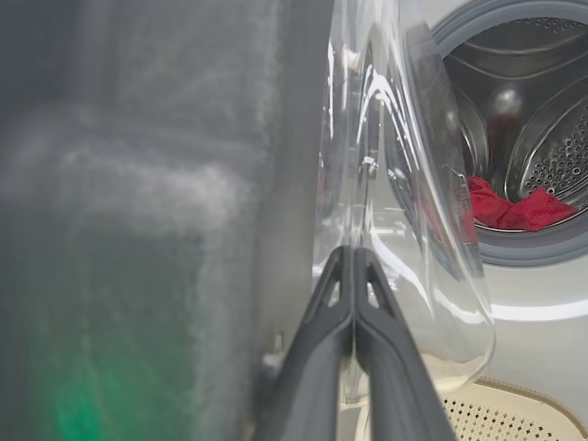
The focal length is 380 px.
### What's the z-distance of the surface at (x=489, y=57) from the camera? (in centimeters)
57.2 cm

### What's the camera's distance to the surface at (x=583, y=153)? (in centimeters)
58.7 cm

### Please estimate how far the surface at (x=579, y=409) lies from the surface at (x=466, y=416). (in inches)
6.5 in

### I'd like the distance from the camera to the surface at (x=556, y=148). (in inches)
24.0 in

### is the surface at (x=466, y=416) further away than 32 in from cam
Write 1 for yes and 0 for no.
0

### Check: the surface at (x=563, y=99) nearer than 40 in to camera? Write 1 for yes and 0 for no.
1

